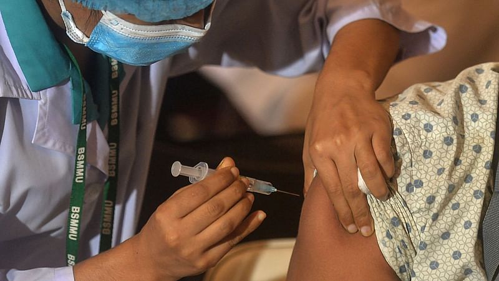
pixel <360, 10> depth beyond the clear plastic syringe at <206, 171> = 6.3 inches
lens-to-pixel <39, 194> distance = 40.6 inches
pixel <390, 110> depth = 39.3 inches
